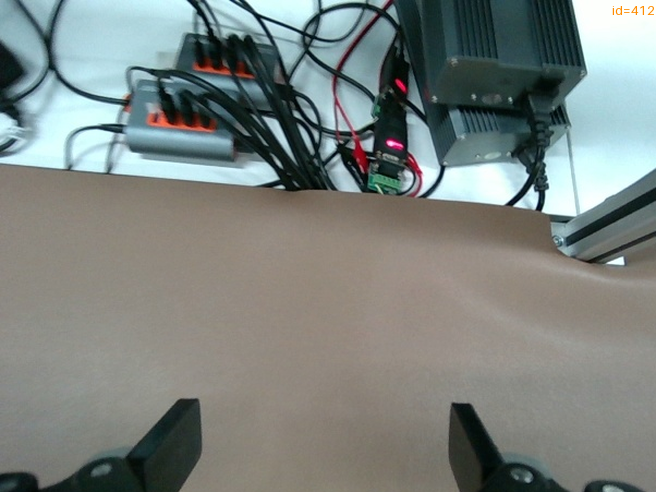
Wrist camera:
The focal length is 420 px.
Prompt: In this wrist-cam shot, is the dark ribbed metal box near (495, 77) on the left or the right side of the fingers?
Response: right

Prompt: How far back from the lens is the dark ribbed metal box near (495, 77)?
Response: 14.5 in

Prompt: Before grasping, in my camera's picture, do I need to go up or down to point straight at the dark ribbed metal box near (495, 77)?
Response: up

